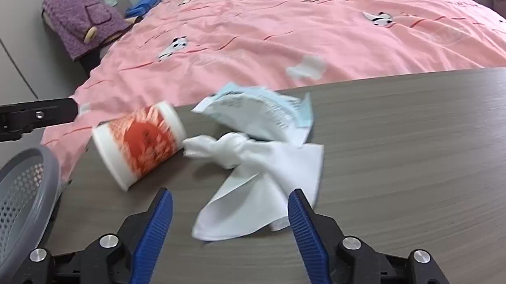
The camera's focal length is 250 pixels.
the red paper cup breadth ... 2.2 inches
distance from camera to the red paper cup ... 8.5 inches
